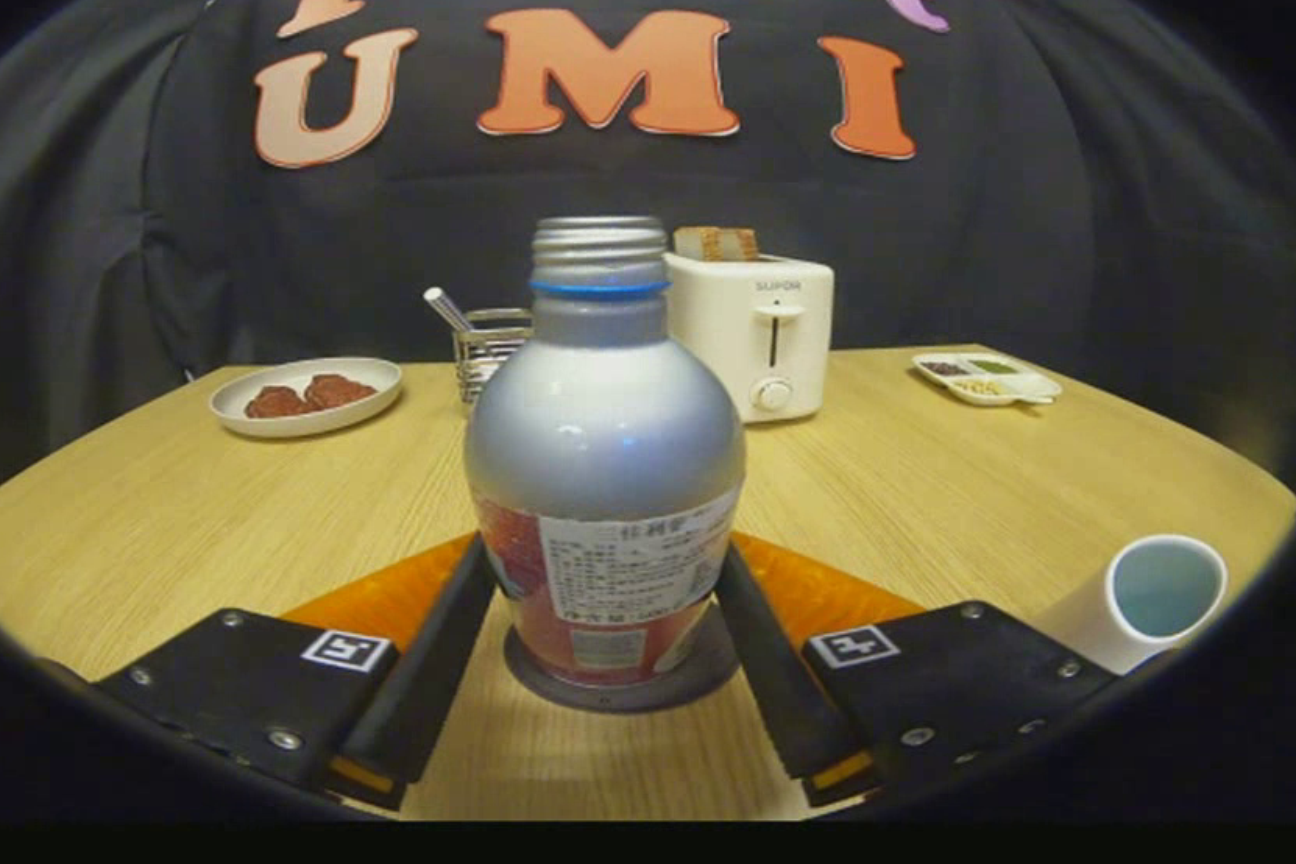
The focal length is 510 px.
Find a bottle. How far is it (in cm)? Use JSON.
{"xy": [605, 448], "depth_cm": 9.1}
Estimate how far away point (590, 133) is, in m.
0.596
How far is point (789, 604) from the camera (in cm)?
9.4
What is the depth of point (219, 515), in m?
0.265
